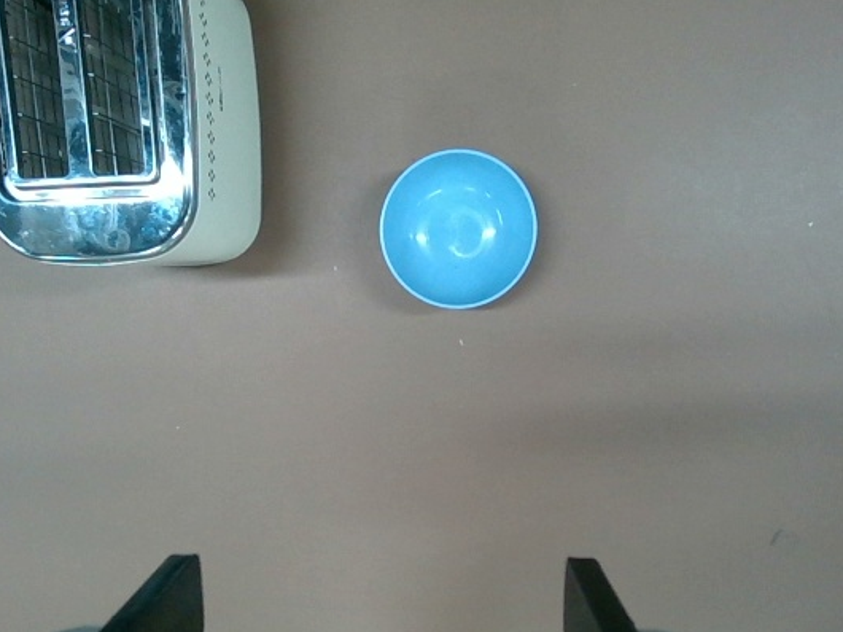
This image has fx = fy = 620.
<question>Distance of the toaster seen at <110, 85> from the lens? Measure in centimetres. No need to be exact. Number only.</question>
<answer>44</answer>
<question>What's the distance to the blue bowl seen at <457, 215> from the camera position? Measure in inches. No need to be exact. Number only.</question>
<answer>22</answer>
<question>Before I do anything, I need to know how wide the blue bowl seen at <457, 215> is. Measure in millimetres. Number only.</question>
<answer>137</answer>
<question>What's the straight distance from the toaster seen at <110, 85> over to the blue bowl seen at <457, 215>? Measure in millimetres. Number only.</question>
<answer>292</answer>
